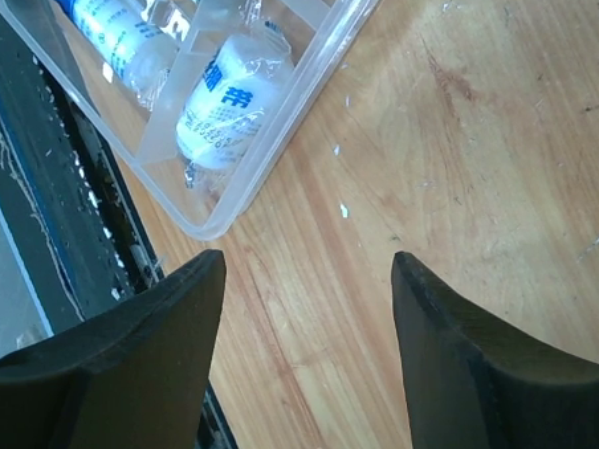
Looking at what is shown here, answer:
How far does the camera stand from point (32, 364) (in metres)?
0.07

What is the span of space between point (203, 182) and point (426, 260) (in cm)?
11.9

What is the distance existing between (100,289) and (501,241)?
273 mm

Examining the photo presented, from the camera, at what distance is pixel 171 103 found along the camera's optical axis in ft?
0.78

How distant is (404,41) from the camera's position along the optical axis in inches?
7.31

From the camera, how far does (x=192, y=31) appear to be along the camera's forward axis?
21.2cm

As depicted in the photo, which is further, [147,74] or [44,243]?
[44,243]

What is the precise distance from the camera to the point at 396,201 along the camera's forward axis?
0.21m

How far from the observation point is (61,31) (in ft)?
1.01

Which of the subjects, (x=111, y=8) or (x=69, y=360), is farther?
(x=111, y=8)

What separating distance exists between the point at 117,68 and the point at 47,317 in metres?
0.25

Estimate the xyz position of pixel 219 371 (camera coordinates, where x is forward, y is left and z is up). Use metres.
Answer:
(0.305, 0.046, -0.084)

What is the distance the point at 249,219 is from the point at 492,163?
0.12 m

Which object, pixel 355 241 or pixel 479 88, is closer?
pixel 479 88

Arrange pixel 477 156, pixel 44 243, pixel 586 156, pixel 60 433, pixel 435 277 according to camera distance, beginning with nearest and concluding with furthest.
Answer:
pixel 60 433, pixel 435 277, pixel 586 156, pixel 477 156, pixel 44 243

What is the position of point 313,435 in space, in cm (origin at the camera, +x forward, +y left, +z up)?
(27.2, -0.8, -10.9)

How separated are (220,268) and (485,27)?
118mm

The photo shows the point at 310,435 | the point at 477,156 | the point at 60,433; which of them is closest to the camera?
the point at 60,433

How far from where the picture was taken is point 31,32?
296 millimetres

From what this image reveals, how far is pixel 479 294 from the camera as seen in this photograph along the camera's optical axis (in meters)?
0.20

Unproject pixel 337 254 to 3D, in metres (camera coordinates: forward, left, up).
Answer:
(0.231, -0.017, -0.013)

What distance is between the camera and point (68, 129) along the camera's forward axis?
33.6cm

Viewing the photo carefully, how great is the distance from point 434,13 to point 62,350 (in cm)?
15.8
